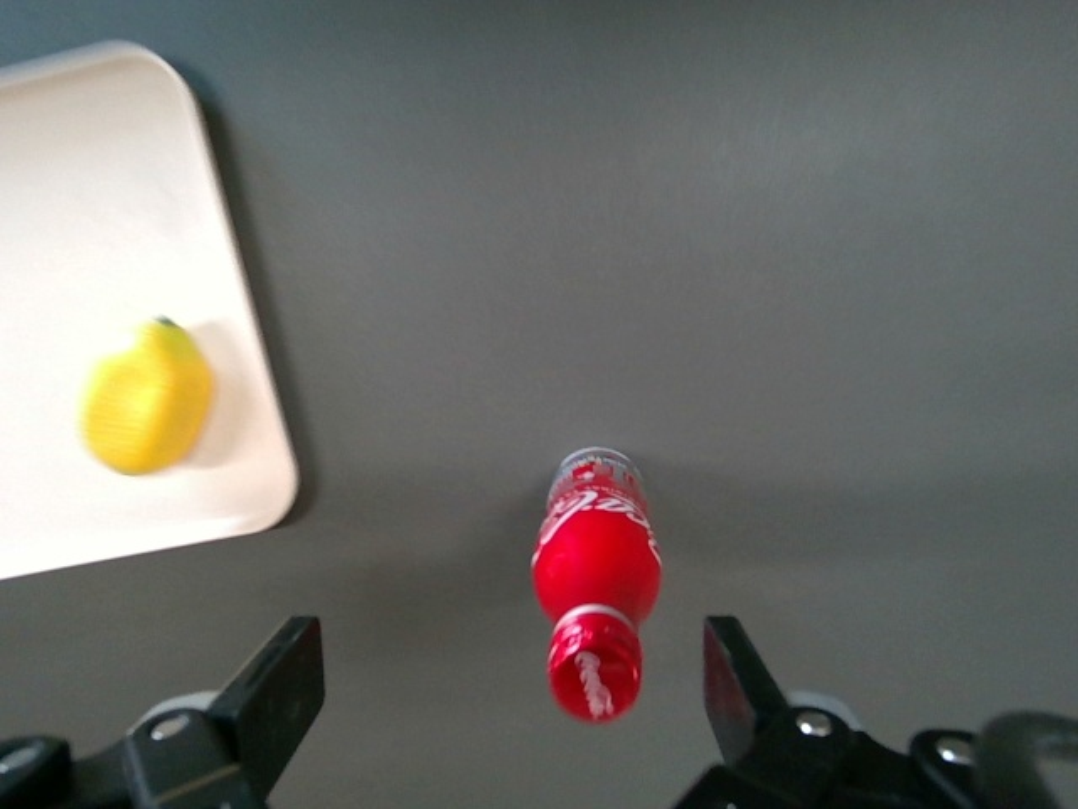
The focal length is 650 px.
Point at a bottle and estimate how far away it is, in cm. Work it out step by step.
Pixel: (597, 565)
Opposite edges: (534, 585), (659, 585)
Apparent span = 659 - 534 = 125 px
Real span: about 4.2 cm
Depth = focal length * real span / apparent span = 650 * 4.2 / 125 = 21.8 cm
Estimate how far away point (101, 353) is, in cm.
35.1
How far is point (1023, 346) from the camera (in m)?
0.330
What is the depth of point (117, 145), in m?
0.333
